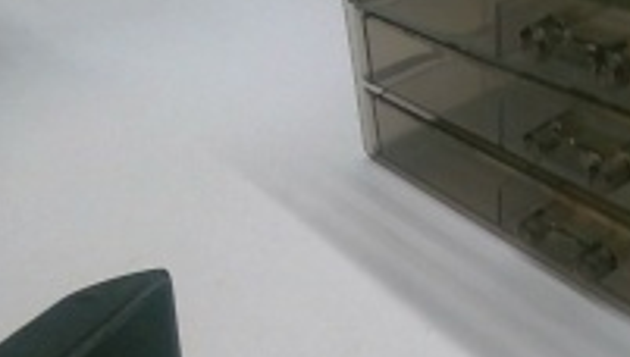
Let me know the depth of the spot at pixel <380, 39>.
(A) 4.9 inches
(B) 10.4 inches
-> (B)
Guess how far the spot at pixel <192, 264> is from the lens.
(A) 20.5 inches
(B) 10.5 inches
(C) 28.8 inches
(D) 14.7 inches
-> (B)
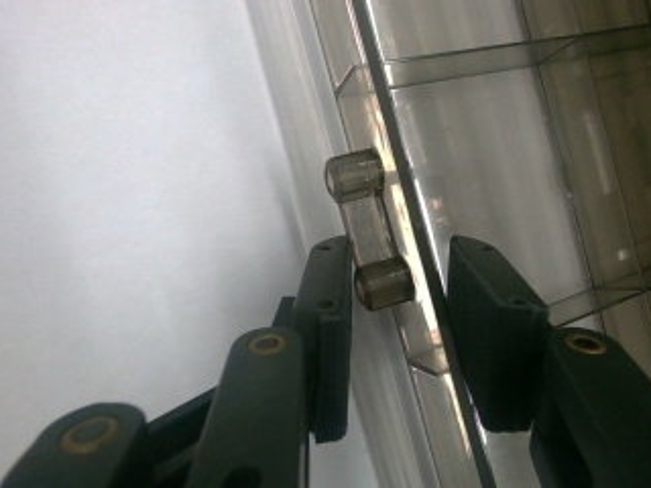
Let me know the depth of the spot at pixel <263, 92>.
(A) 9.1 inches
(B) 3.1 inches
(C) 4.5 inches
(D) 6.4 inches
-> (C)
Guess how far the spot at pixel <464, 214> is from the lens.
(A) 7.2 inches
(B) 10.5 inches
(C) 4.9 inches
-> (C)
